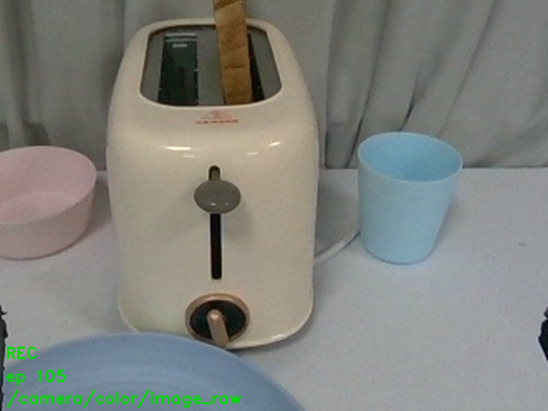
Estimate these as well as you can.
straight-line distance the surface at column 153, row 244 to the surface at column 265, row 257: 6.7 cm.
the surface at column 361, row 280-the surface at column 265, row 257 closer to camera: The surface at column 265, row 257.
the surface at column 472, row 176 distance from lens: 64.1 cm.
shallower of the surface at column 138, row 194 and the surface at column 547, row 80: The surface at column 138, row 194.
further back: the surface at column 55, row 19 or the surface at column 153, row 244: The surface at column 55, row 19.
